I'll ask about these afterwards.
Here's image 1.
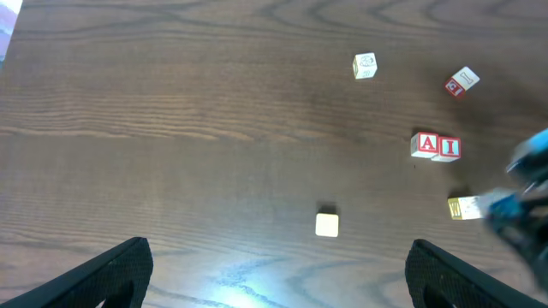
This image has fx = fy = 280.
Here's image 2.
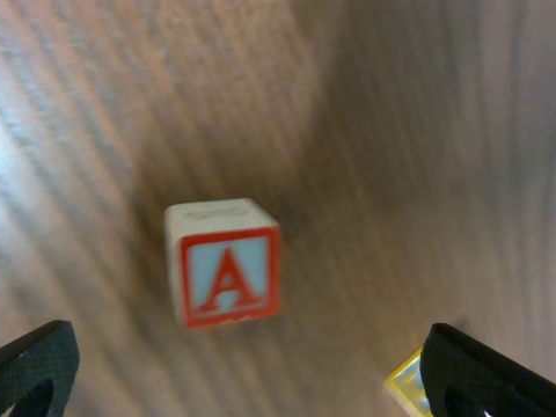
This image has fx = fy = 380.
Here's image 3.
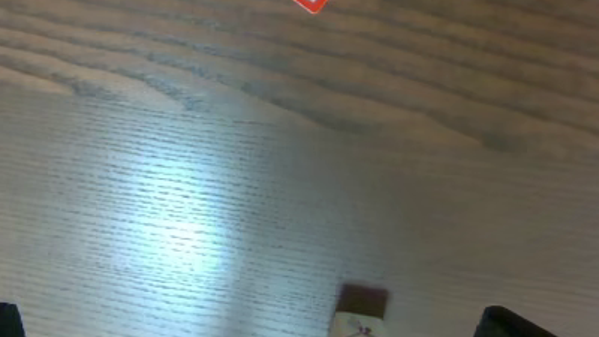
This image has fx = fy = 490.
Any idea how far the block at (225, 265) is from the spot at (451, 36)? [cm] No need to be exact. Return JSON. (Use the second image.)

{"estimate_cm": 12}

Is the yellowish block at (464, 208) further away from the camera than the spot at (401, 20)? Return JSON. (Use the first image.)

{"estimate": false}

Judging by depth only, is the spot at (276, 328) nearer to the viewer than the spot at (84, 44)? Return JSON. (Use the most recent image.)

{"estimate": false}

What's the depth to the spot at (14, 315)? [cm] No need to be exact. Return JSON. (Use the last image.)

{"estimate_cm": 9}

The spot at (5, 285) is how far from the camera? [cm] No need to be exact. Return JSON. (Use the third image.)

{"estimate_cm": 29}

